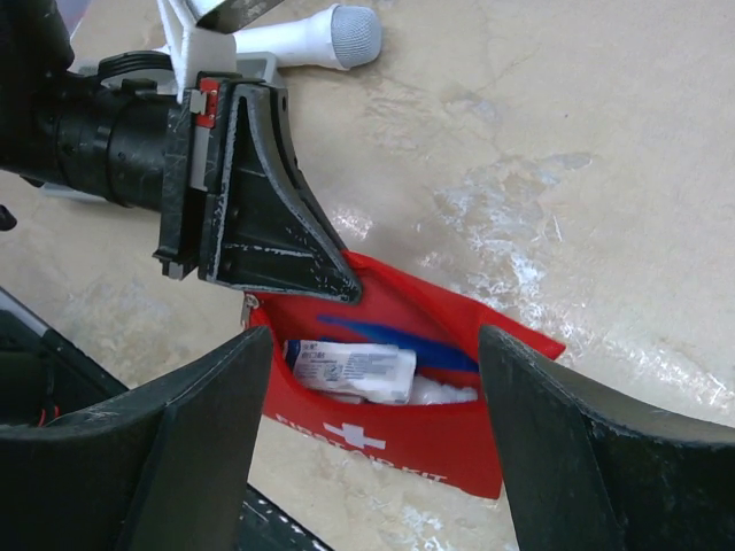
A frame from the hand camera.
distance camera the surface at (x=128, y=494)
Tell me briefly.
The surface at (x=128, y=494) appears at a camera distance of 65 mm.
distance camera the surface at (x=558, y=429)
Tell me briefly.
The surface at (x=558, y=429) appears at a camera distance of 83 mm.
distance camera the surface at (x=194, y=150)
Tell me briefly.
The surface at (x=194, y=150) appears at a camera distance of 202 mm.
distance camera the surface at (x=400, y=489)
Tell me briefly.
The surface at (x=400, y=489) appears at a camera distance of 315 mm.
